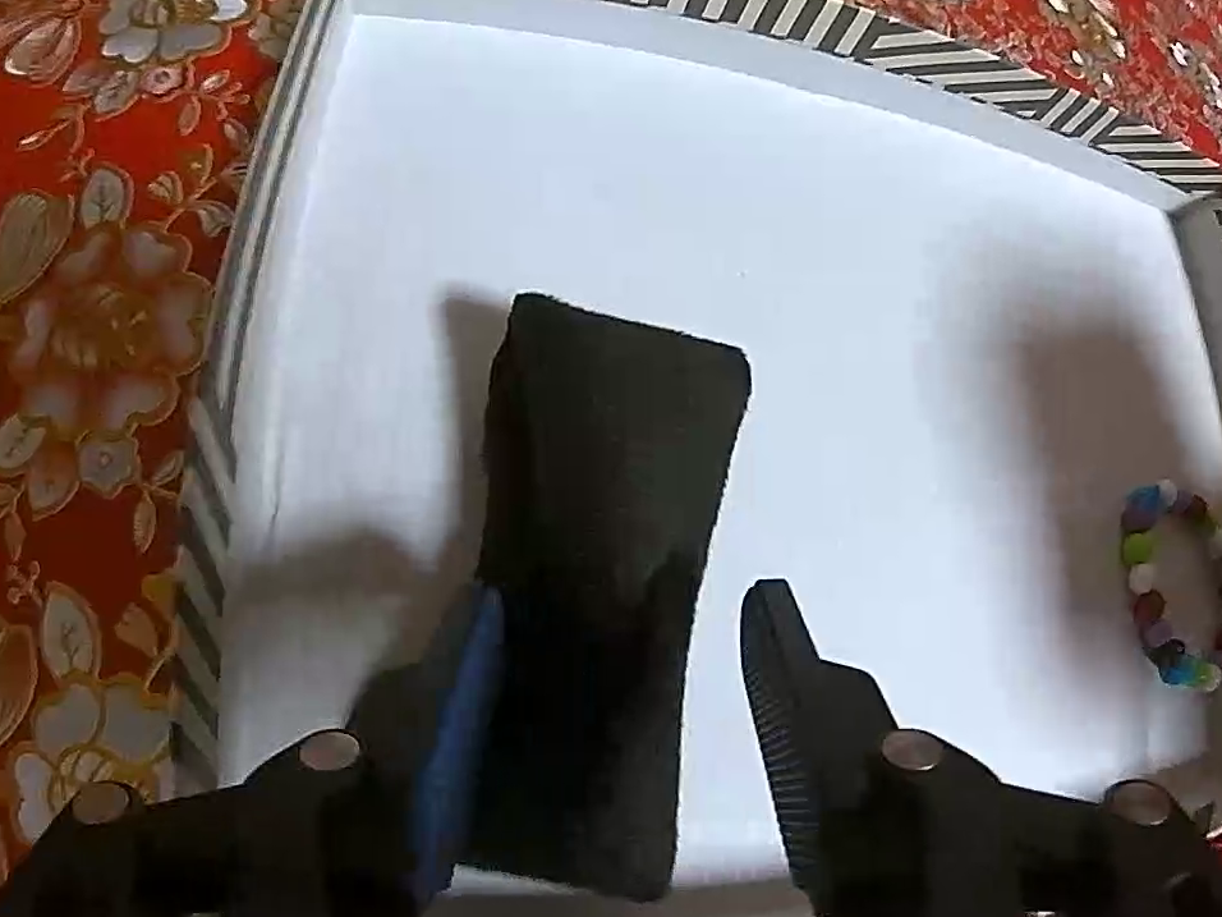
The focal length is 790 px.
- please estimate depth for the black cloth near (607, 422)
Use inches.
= 5.6
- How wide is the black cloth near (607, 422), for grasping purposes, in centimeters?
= 3.9
